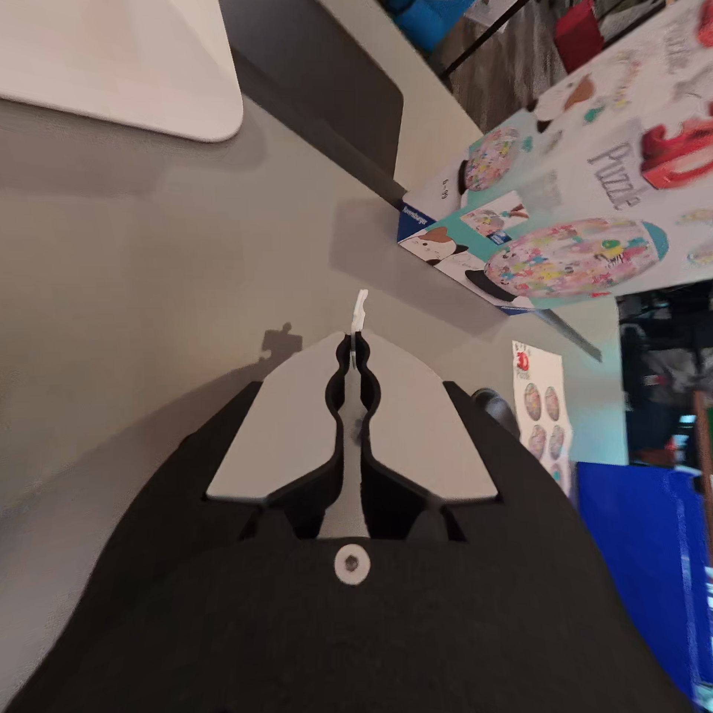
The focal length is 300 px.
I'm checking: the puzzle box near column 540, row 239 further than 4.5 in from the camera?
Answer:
Yes.
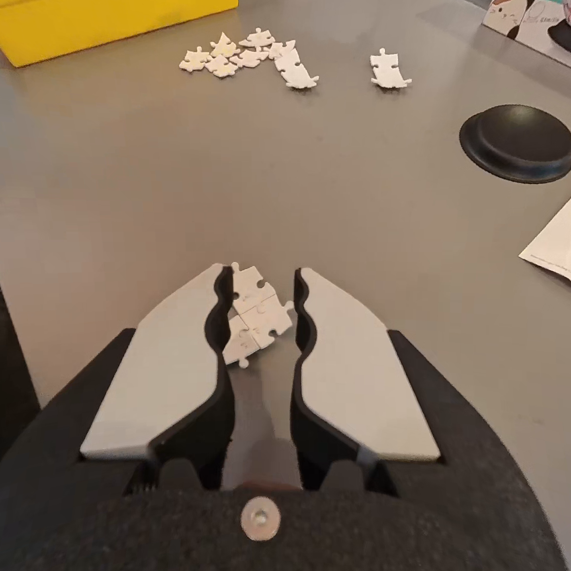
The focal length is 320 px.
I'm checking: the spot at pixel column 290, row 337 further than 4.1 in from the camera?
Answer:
Yes.
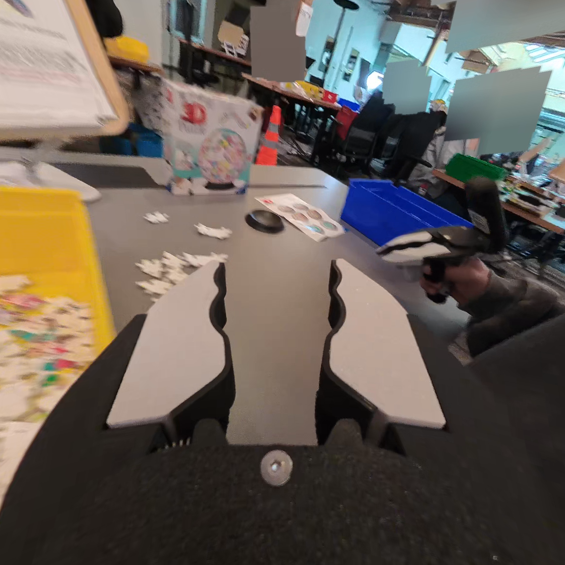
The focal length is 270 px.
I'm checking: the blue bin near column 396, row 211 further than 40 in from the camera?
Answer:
No.
